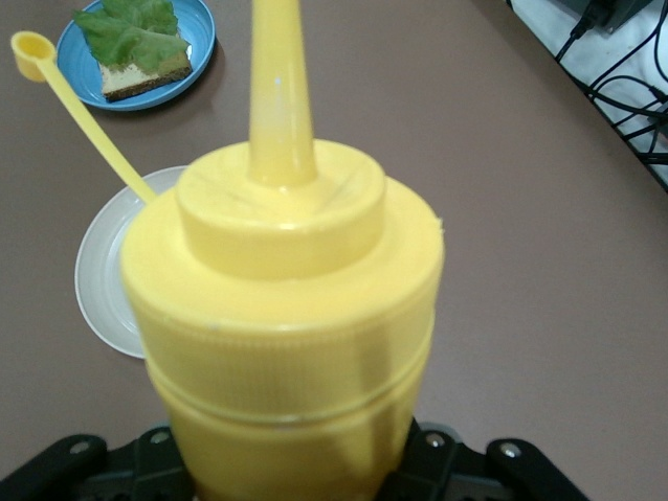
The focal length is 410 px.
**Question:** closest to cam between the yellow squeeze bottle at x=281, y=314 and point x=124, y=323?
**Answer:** The yellow squeeze bottle at x=281, y=314

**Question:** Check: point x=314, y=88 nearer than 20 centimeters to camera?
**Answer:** No

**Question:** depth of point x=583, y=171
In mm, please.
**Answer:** 421 millimeters

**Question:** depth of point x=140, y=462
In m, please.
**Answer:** 0.103 meters

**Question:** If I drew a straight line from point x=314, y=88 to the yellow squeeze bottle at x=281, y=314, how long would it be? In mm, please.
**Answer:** 471 millimeters

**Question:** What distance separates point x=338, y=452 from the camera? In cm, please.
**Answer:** 7.7 centimeters

